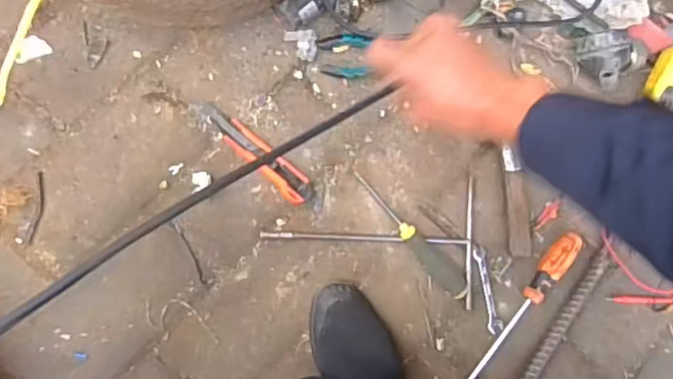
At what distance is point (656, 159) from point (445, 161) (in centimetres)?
45.0

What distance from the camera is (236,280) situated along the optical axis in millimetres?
767

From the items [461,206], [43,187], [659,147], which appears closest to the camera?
[659,147]

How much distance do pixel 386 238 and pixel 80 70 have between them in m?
0.433

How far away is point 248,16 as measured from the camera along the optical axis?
2.543ft

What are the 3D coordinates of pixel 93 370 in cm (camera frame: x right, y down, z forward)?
(-29.3, 21.9, 73.8)

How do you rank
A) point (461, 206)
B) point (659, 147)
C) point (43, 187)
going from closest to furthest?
1. point (659, 147)
2. point (43, 187)
3. point (461, 206)

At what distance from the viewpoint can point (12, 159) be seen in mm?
721

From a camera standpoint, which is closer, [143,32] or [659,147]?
[659,147]

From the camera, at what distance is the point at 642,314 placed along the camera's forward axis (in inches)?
33.96

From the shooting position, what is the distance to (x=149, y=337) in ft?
2.462

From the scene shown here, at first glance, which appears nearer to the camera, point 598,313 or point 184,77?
point 184,77

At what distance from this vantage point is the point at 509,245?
829 millimetres

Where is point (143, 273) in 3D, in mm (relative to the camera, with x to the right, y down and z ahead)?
(-237, 104, 751)

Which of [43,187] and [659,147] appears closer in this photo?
[659,147]

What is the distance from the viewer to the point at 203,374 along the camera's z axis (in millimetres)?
760

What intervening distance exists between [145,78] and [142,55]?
28 millimetres

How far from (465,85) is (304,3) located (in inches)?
13.26

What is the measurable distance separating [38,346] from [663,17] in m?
0.950

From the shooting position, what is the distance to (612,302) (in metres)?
0.863

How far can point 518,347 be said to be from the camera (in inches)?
32.45

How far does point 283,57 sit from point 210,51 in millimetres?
92

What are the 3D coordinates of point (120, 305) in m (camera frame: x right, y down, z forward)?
(-0.264, 0.142, 0.747)
